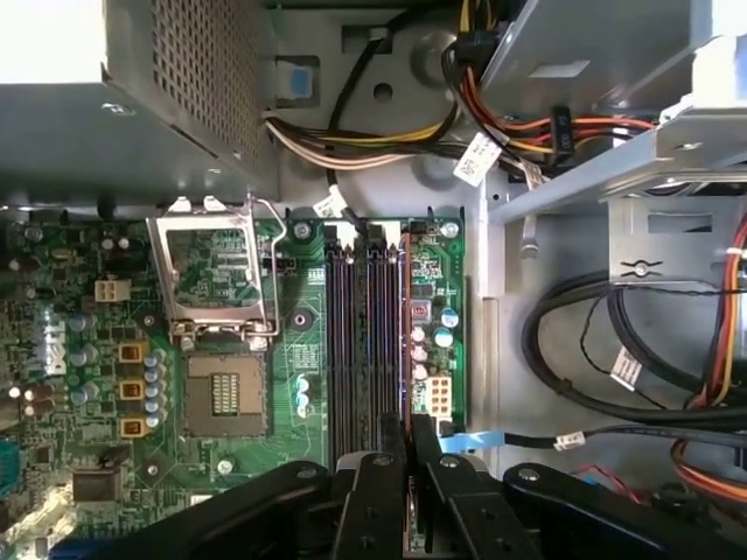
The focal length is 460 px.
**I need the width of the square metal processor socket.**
The real-world width of the square metal processor socket is close to 0.039 m.

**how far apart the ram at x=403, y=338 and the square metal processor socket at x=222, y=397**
The square metal processor socket lies at a distance from the ram of about 0.094 m.

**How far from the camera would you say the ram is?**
From where the picture was taken, the ram is about 0.219 m away.

